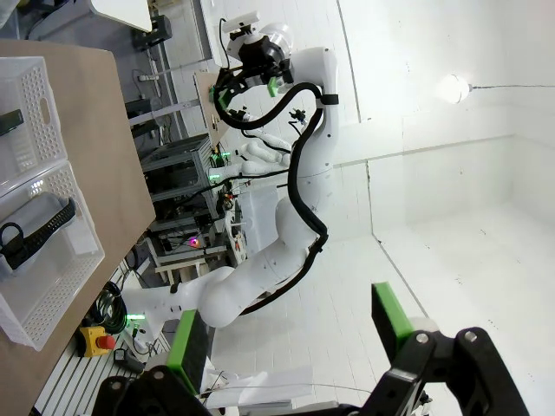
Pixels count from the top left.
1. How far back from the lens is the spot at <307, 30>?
3.028 meters
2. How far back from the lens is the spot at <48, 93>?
0.425 meters
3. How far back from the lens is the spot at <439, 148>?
3.582 meters
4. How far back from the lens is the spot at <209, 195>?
2.511 meters
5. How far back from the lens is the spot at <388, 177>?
3.783 meters
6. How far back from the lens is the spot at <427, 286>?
2.927 meters
